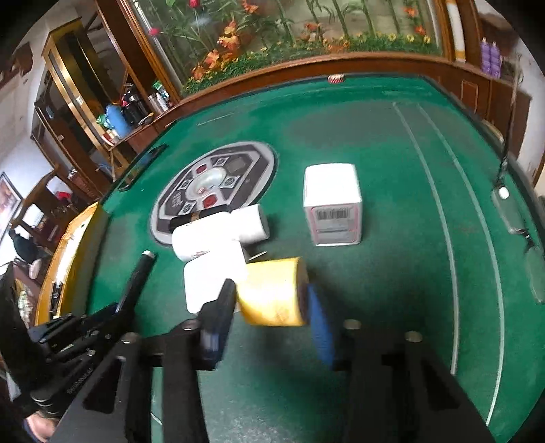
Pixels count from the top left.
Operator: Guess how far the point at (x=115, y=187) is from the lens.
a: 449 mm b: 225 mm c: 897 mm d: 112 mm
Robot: a
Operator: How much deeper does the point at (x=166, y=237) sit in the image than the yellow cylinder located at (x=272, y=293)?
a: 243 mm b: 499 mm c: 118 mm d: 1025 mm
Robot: c
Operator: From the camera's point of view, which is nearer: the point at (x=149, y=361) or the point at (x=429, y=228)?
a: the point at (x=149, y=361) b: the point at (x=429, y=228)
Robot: a
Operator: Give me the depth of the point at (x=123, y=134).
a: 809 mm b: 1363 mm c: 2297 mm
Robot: b
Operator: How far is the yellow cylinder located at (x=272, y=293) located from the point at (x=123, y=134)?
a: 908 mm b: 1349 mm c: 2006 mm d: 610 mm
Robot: c
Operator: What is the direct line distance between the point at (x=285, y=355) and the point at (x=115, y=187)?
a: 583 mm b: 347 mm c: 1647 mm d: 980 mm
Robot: a
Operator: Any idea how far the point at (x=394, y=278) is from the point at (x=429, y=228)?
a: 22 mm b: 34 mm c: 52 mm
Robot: c
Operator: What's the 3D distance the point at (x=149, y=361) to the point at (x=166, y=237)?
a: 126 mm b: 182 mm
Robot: b
